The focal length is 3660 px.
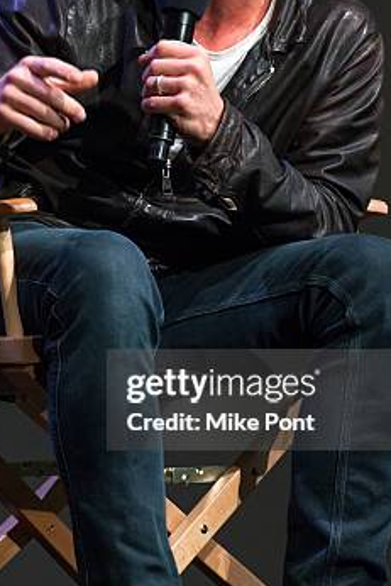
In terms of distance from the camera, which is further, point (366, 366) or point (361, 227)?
point (361, 227)

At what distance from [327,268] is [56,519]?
2.50ft

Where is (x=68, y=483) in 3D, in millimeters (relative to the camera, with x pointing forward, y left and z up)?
(4735, 164, -246)

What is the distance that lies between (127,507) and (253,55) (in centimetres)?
151

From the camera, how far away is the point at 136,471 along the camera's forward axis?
15.2 ft

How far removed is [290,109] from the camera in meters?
5.98

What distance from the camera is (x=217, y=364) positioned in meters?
5.55

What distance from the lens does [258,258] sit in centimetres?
552

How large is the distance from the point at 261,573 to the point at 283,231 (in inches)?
129

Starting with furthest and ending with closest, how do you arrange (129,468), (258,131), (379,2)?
(379,2)
(258,131)
(129,468)

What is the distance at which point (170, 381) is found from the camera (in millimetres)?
5456

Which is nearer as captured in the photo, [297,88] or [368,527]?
[368,527]

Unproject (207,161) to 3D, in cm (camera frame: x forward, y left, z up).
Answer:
(531, -2, 19)

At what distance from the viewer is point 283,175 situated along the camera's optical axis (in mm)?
5486

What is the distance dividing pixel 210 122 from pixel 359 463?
56 centimetres

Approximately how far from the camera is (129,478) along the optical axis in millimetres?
4618

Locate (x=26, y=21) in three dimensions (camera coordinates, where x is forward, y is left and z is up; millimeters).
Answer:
(5735, 266, 427)

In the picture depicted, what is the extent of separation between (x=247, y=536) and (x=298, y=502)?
3.79 metres

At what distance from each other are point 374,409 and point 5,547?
1024 mm

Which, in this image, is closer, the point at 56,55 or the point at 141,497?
the point at 141,497

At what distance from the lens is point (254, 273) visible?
545cm

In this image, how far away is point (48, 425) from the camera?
5.05 m

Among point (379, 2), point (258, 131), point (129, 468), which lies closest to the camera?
point (129, 468)
